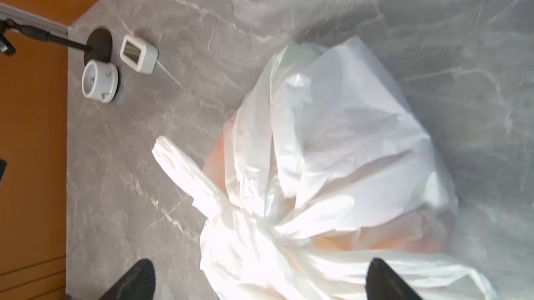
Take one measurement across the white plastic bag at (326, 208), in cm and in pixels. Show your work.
Physical span ≈ 19.9 cm
Opposite edges: (201, 260), (441, 162)
Apparent span = √((441 - 201)² + (260 - 162)²) = 259 px
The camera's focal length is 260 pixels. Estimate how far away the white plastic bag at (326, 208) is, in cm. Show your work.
Distance from the camera = focal length · physical span / apparent span = 260 · 19.9 / 259 = 20.0 cm
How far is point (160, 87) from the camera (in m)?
0.51
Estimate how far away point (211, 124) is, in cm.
42.8
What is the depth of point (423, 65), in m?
0.27
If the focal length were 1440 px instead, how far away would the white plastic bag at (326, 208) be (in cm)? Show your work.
Distance from the camera = focal length · physical span / apparent span = 1440 · 19.9 / 259 = 110.6 cm
